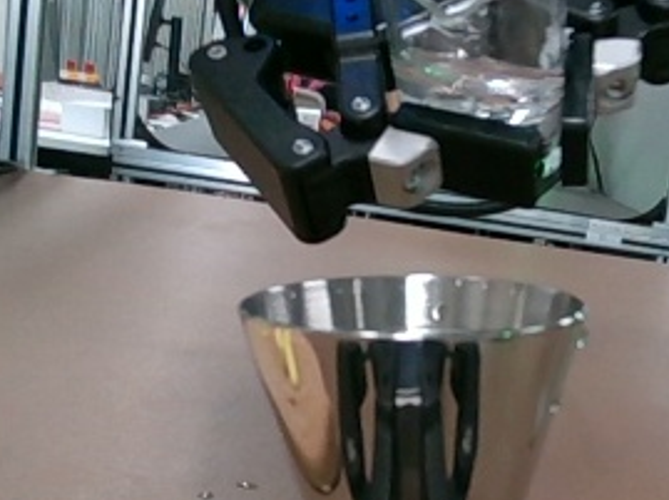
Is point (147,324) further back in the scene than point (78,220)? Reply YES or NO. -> NO
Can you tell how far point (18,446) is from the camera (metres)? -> 0.477 m
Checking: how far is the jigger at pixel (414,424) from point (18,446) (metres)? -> 0.403 m
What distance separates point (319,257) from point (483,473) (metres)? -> 0.975 m
